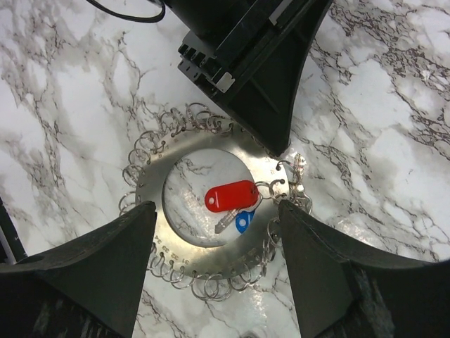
Query: What's the along-axis gap between the gripper tips and the red-headed key at <238, 195>?
(1) 1 inch (2) 2 inches
Result: 2
Query: I need to know whether the blue tag at <244, 217> is less than 2 inches from the hand's fingertips.
(1) No (2) Yes
Result: 1
Query: Is the red-headed key at <238, 195> on the gripper's line, within 1.2 inches?
(1) Yes (2) No
Result: 2
